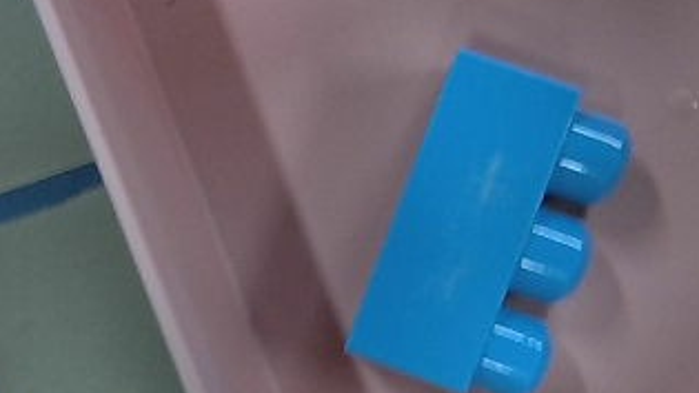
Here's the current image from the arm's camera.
the shiny plastic blue block width estimate: 57 millimeters
length (the shiny plastic blue block): 94 millimeters
the shiny plastic blue block depth: 299 millimeters
